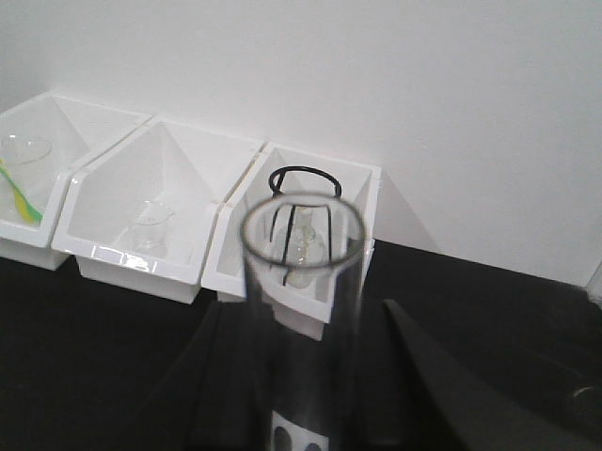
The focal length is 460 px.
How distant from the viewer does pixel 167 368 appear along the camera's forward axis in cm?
43.7

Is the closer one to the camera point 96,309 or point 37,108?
point 96,309

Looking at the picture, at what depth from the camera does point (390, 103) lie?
566 millimetres

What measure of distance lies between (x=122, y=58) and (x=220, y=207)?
27.5 centimetres

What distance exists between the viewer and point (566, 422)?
17.77 inches

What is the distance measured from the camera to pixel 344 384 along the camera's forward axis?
0.281ft

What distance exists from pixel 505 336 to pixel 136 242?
0.436 m

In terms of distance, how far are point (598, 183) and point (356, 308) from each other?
590 mm

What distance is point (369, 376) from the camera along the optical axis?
0.283 feet

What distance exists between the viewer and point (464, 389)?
77 mm

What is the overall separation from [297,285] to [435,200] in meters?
0.566

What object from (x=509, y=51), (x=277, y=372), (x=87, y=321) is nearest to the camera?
(x=277, y=372)

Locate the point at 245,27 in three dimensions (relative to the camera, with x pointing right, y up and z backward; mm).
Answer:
(-63, 217, -555)

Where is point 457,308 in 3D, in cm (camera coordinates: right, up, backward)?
(19.1, -11.9, -56.6)

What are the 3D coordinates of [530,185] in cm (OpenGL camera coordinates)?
(28.6, 3.1, -58.3)

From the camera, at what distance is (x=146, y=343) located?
458 mm

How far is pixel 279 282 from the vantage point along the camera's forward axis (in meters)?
0.090

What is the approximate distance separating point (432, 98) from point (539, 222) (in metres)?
0.219

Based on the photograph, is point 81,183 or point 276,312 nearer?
point 276,312

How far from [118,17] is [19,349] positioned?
397mm

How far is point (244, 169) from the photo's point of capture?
55.5 cm

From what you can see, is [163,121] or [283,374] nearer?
[283,374]

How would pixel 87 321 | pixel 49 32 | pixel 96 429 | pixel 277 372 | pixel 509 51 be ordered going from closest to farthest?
pixel 277 372 < pixel 96 429 < pixel 87 321 < pixel 509 51 < pixel 49 32
